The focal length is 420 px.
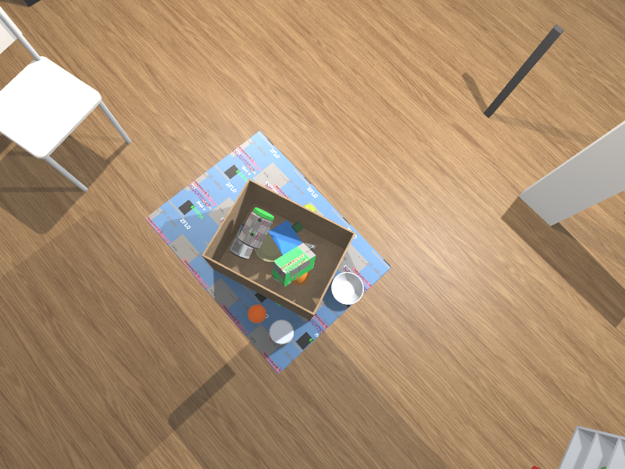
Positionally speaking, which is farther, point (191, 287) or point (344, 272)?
point (191, 287)

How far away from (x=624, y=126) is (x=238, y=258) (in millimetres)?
1704

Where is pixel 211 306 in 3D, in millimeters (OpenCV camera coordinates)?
(-555, 397, 2329)

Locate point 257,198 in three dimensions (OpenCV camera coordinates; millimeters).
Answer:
(-203, -131, 1560)

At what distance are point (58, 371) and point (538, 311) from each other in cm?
263.0

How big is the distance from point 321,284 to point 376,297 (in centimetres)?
92.0

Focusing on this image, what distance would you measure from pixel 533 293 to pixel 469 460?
986 mm

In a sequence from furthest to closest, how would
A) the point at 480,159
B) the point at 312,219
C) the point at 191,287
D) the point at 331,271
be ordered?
the point at 480,159
the point at 191,287
the point at 331,271
the point at 312,219

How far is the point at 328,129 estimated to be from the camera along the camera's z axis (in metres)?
2.668

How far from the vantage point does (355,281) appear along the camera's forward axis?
1.556 metres

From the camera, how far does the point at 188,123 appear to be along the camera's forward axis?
2.622 metres

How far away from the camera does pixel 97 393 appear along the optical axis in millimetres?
2177

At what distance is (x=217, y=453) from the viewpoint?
2134mm

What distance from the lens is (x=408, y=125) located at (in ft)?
8.890

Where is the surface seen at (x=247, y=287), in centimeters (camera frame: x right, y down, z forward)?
(-23.7, 19.1, 153.9)

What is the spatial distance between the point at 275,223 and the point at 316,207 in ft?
0.562

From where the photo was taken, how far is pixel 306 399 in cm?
222.7

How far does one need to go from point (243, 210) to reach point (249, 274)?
0.769 feet

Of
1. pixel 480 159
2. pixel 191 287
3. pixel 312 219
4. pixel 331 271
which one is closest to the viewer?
pixel 312 219

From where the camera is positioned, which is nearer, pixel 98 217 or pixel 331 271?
pixel 331 271

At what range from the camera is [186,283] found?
2.356m

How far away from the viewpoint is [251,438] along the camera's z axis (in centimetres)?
216.1
